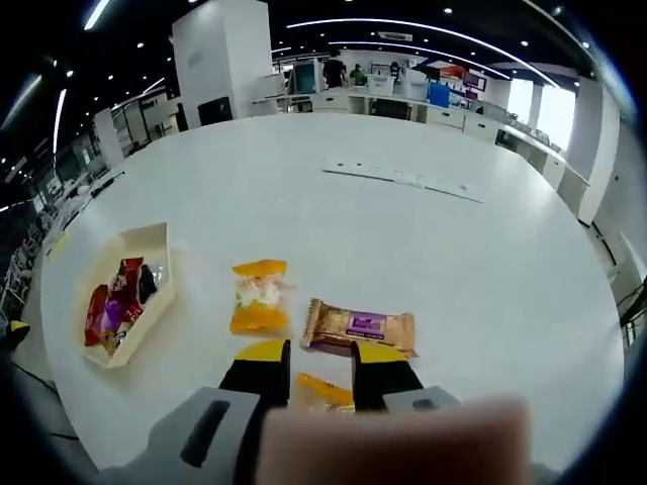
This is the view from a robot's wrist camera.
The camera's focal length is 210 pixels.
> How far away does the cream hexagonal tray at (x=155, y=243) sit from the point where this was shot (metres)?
0.225 m
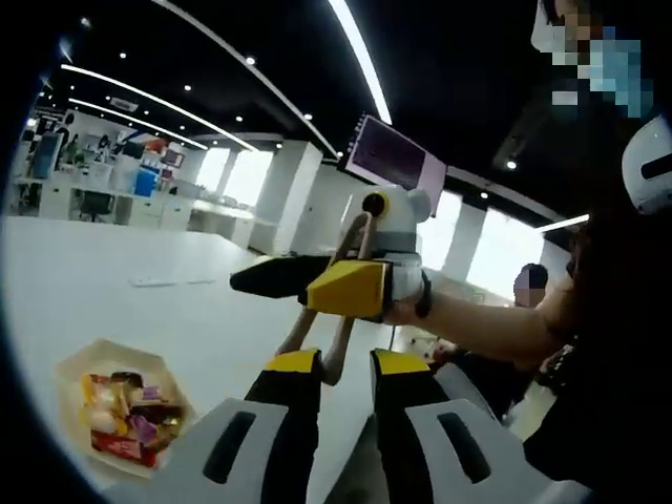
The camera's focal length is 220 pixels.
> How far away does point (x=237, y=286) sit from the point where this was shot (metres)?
0.105 m
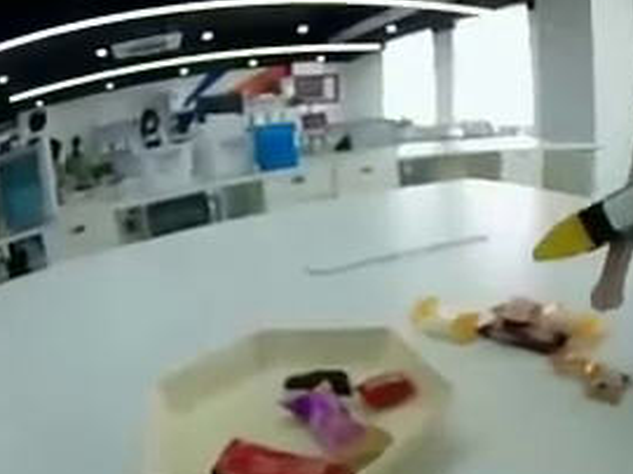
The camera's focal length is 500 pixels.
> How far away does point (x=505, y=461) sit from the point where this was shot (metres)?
0.251 m
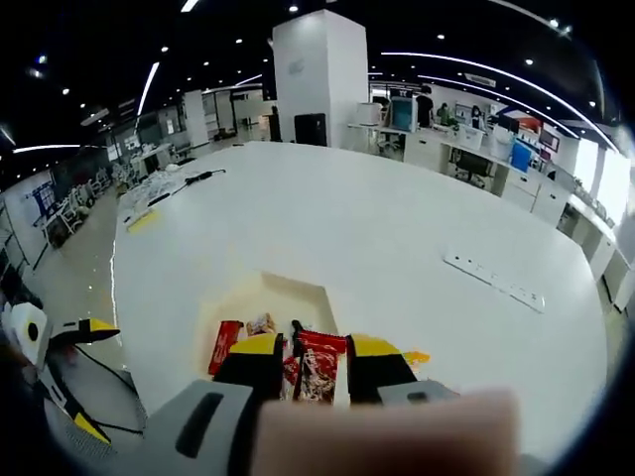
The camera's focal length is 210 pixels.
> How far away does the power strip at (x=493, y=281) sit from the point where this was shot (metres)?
0.309 m
